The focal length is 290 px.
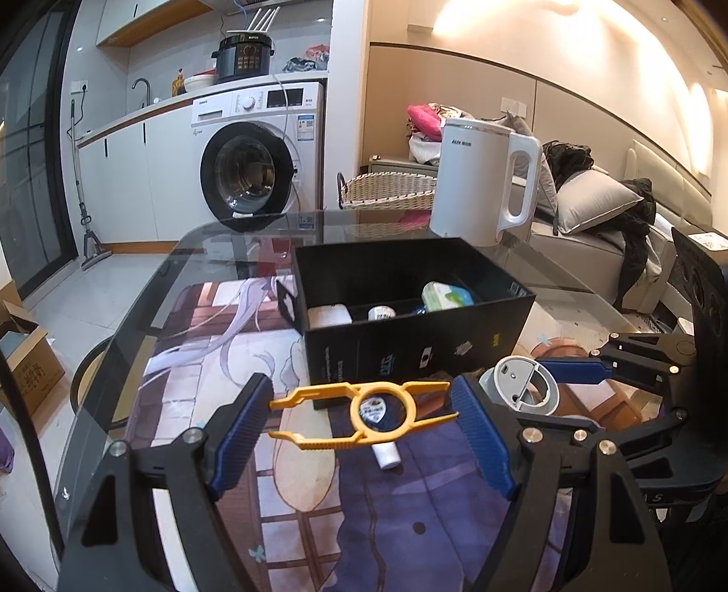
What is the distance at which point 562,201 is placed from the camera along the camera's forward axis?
3.325ft

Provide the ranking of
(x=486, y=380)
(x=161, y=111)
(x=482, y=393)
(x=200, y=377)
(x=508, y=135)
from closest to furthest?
(x=482, y=393)
(x=486, y=380)
(x=200, y=377)
(x=508, y=135)
(x=161, y=111)

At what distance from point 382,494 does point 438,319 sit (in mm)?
115

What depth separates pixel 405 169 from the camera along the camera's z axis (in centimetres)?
126.7

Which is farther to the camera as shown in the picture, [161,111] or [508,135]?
[161,111]

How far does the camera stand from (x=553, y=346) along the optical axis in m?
0.256

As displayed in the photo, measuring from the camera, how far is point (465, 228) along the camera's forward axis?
0.482 m

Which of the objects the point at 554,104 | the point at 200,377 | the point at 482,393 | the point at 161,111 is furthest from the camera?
the point at 554,104

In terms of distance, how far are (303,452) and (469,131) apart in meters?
0.487

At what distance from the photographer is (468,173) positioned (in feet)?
1.421

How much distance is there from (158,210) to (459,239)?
1.669 meters

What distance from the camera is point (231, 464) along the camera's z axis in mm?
69

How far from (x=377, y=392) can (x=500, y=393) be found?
3.15 inches

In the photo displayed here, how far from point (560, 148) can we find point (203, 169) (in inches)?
66.20

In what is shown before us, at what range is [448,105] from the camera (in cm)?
136.1

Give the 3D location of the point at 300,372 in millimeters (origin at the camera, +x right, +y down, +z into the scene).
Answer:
(-51, 61, 221)

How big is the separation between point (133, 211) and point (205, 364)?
175.8cm

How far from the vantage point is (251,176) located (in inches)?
49.42

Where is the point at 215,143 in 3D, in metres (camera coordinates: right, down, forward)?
(-0.627, -0.648, 0.973)

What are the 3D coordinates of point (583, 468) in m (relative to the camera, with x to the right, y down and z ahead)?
(0.064, 0.050, 0.054)

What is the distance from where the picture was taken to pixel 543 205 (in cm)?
104.7

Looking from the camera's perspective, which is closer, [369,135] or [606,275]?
[606,275]

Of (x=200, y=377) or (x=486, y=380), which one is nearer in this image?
(x=486, y=380)
